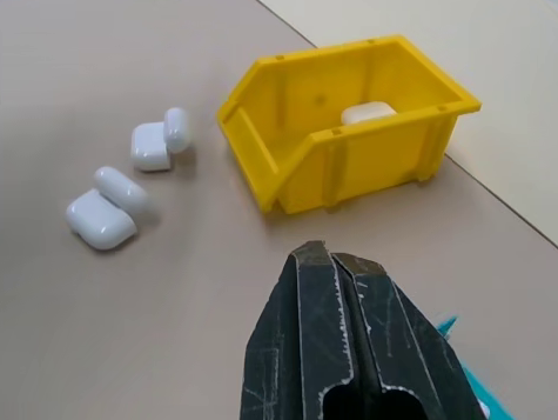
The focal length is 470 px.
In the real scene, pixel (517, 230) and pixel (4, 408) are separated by 36.7cm, point to point.
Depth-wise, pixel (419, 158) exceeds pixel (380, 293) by 30.4cm.
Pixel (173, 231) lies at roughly 34.7cm from the camera.
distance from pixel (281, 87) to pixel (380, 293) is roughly 33.8cm
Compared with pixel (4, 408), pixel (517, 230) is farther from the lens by 10.3cm.
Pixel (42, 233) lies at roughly 34.3cm from the camera.
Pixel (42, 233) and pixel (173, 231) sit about 9.4cm from each other.
